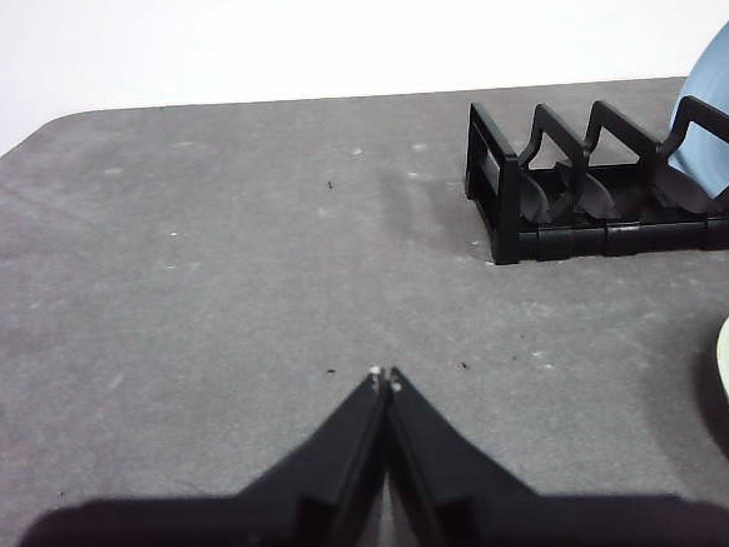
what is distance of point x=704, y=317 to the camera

approximately 13.1 in

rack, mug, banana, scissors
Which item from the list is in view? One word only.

rack

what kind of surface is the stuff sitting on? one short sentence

It's a flat grey surface with a few small specks and marks on it.

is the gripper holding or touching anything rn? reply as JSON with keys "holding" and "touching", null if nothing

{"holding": null, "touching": null}

